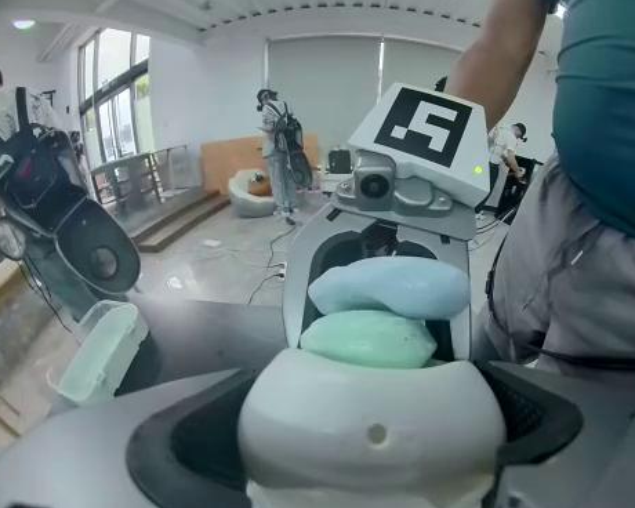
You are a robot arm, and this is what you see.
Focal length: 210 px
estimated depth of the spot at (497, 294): 29.5cm.
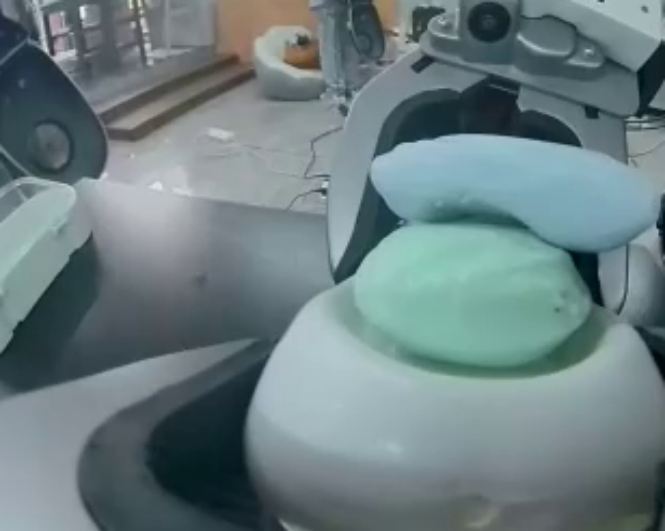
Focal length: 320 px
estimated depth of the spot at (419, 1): 244.3cm.
